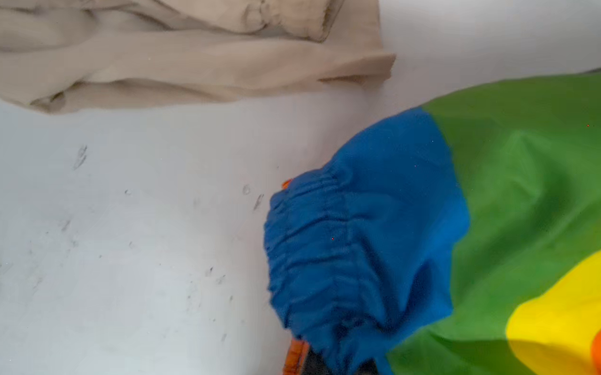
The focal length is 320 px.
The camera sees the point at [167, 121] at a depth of 20.2 cm.
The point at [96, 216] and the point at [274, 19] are 14.4 cm apart.
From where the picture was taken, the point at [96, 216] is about 18.9 cm away.
